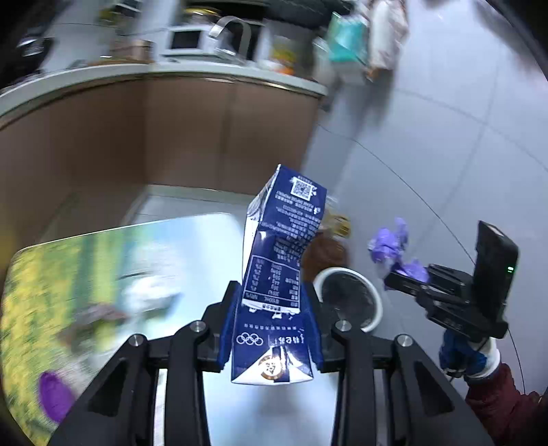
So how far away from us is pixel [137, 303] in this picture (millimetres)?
Somewhere near 262 millimetres.
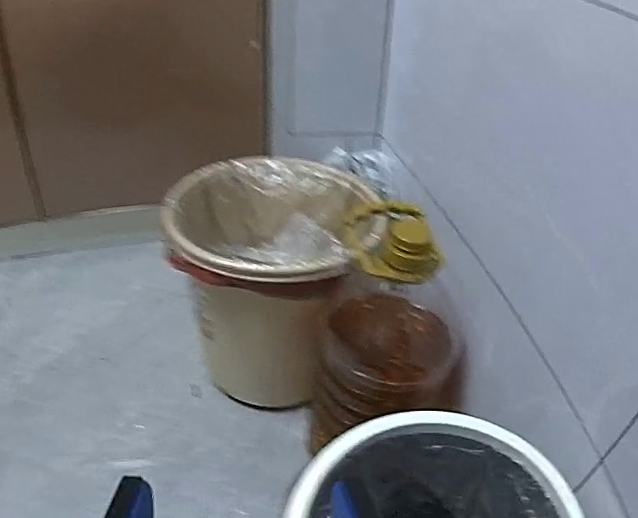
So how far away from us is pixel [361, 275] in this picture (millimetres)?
Somewhere near 567 millimetres.
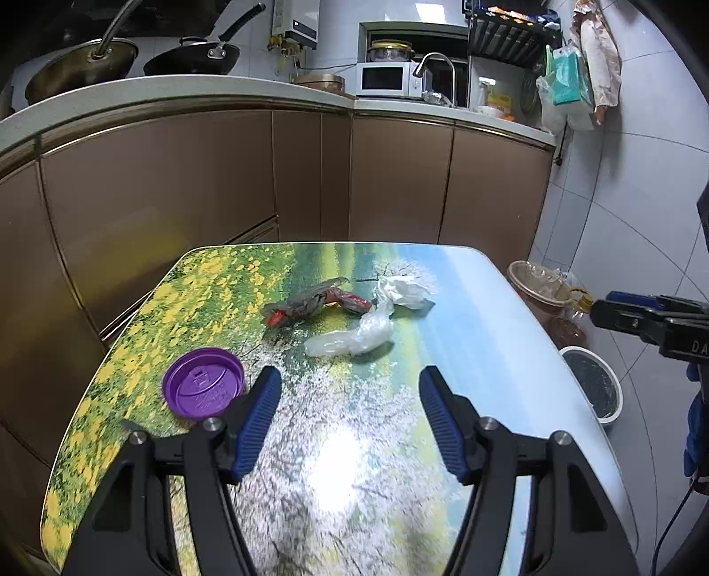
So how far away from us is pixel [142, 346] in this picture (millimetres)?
Somewhere near 265 millimetres.
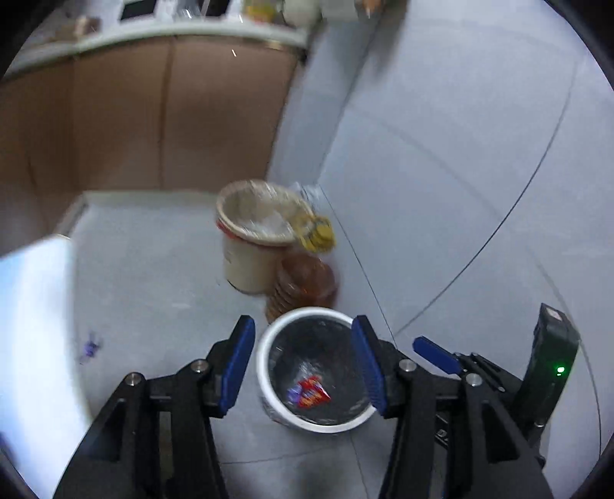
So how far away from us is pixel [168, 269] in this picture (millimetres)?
Somewhere near 728 millimetres.
